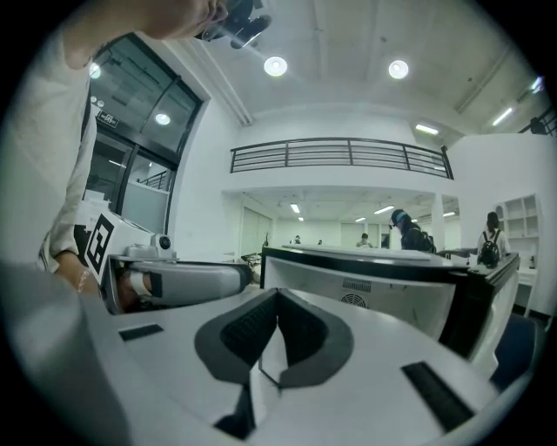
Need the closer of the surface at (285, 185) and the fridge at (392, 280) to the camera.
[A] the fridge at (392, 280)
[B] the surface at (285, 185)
A

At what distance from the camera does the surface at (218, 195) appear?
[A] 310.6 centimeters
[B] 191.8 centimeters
A

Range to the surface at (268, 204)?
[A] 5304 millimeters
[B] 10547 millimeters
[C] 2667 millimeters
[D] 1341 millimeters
A

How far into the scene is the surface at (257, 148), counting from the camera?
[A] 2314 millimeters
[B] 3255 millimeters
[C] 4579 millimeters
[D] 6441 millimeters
B

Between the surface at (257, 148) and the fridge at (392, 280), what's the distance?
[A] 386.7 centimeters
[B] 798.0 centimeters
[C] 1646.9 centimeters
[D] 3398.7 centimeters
A

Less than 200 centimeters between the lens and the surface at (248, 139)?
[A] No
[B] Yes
A

